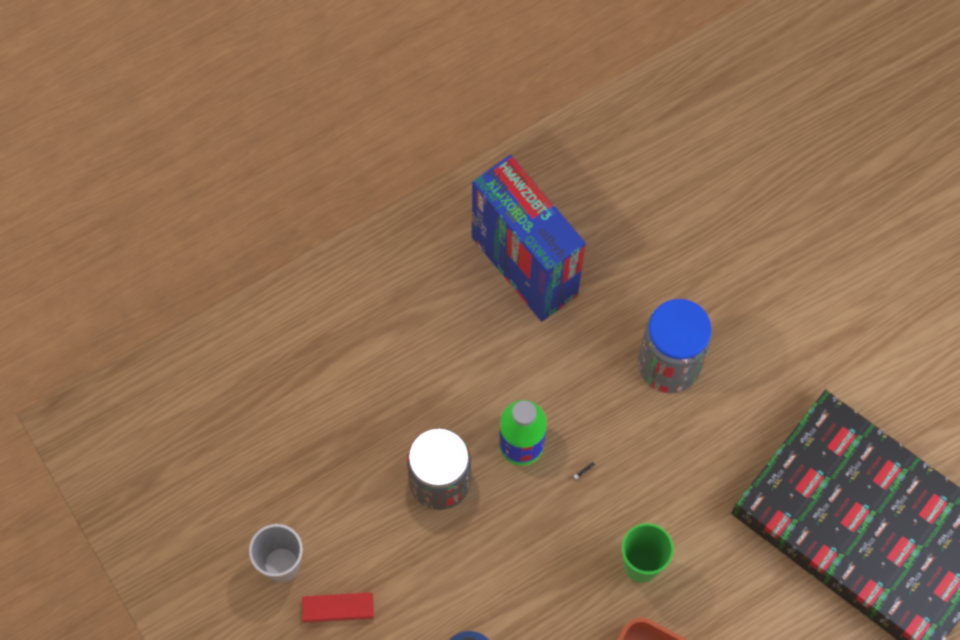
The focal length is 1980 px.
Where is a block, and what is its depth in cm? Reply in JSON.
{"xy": [337, 607], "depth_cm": 256.6}
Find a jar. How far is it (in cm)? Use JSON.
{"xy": [674, 345], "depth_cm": 254.9}
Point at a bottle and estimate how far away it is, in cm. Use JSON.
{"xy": [522, 432], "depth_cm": 254.1}
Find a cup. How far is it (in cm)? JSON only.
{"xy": [646, 552], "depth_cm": 260.6}
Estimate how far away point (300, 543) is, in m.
2.52
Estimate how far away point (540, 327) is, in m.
2.72
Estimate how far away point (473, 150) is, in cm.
377.0
